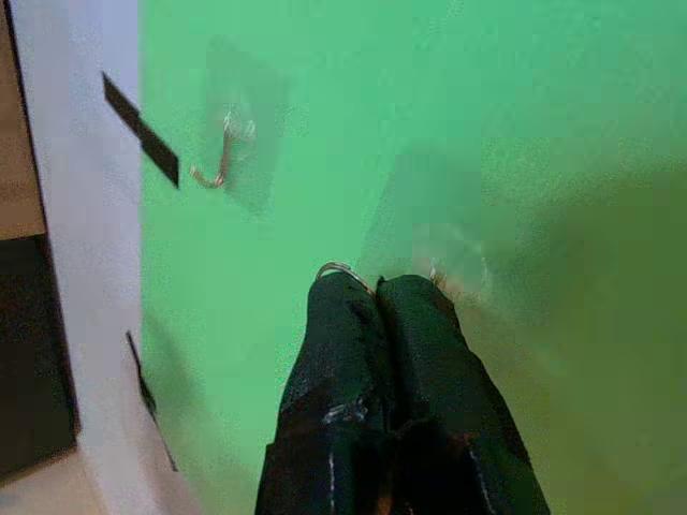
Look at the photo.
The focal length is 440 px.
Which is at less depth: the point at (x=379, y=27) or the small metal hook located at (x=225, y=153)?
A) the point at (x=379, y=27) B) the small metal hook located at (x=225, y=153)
A)
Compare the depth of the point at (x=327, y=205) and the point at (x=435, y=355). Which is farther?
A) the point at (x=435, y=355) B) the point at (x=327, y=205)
B)
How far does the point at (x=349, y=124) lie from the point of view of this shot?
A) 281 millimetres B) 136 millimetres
B)
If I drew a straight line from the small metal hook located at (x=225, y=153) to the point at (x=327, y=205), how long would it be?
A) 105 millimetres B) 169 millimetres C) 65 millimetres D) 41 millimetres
C)
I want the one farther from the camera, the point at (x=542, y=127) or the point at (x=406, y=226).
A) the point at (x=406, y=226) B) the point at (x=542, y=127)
A)
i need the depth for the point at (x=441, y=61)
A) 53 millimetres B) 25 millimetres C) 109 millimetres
C)
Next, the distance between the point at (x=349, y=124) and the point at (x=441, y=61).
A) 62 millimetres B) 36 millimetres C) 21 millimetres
B)
